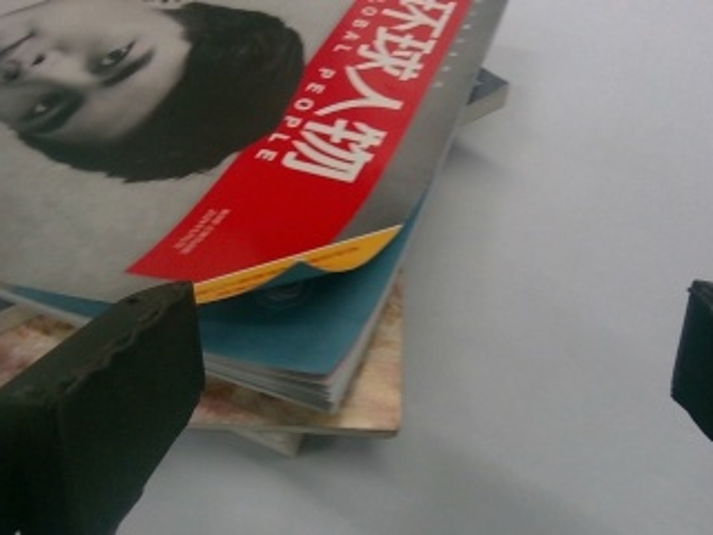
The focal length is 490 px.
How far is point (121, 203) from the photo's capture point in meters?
0.158

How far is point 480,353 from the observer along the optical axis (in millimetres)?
162

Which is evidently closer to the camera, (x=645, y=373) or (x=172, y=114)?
(x=645, y=373)

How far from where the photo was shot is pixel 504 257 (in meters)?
0.184

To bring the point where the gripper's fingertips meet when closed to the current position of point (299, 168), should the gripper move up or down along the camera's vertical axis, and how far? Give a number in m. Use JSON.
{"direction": "up", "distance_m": 0.039}

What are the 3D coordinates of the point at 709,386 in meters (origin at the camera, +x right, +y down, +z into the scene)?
(0.056, 0.019, 0.073)

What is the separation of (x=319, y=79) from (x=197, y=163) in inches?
2.40

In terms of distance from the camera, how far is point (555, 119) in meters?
0.227

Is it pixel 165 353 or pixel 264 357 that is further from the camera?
pixel 264 357

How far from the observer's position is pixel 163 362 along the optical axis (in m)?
0.075

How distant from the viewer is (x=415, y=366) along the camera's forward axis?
0.161 meters

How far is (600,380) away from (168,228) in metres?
0.146

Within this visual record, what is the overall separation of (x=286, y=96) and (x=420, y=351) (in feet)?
0.353

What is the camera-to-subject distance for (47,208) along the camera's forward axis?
0.158m

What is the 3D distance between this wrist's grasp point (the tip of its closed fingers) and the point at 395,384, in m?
0.034

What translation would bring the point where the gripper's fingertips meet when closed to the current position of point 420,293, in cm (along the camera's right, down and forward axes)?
(0.6, 0.3, 6.5)

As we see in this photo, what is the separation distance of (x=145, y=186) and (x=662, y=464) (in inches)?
7.25

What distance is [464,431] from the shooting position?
0.149m

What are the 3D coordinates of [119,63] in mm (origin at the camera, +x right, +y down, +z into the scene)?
(-95, -82, 201)

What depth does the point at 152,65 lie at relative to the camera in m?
0.200

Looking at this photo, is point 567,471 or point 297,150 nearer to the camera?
point 567,471

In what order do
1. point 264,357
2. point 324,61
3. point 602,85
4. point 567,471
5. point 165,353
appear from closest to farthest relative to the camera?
point 165,353 → point 264,357 → point 567,471 → point 324,61 → point 602,85

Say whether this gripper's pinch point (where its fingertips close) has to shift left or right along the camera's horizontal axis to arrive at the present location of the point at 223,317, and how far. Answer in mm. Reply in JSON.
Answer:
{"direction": "left", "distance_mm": 50}

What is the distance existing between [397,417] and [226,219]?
0.253ft

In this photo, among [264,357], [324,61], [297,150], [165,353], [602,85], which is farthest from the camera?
[602,85]

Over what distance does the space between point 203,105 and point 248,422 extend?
11.9 cm

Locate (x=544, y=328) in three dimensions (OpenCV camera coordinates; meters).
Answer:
(0.067, 0.022, 0.167)
